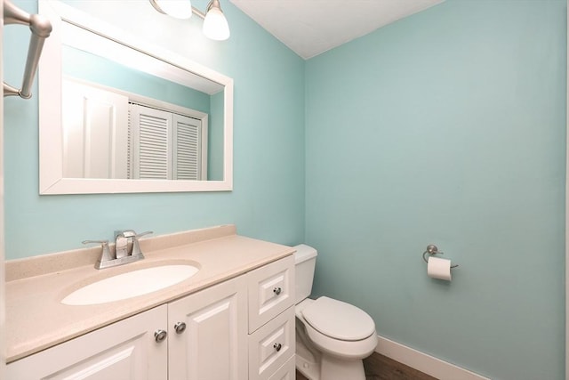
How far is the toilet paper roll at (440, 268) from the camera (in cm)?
134.6
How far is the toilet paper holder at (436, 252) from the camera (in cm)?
143.4
